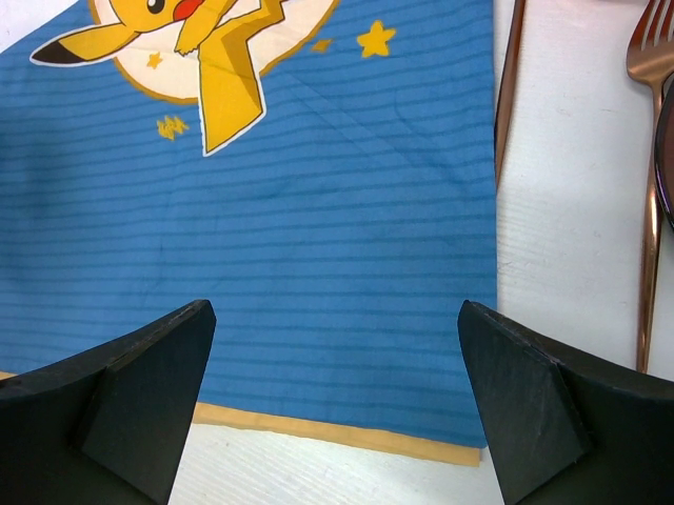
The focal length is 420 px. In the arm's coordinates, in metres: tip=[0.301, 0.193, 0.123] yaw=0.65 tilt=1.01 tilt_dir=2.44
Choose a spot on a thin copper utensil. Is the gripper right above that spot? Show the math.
Thin copper utensil: pixel (651, 46)
Where the gripper would land: (399, 305)
Error right in the image ≈ 0.143 m
Error up in the image ≈ 0.139 m
Image right, in the arm's axes = (cos(yaw), sin(yaw)) = (cos(0.65), sin(0.65)) = (0.796, 0.605)
Image up, in the arm's axes = (-sin(yaw), cos(yaw)) = (-0.605, 0.796)
Move = error right · image right + error up · image up = 0.143 · (0.796, 0.605) + 0.139 · (-0.605, 0.796) = (0.030, 0.197) m
New position = tip + move = (0.301, 0.193) + (0.030, 0.197) = (0.331, 0.390) m
Distance to move = √(0.030² + 0.197²) = 0.199 m
Lined up (within 0.02 m)? 0.199 ≥ 0.02, so no
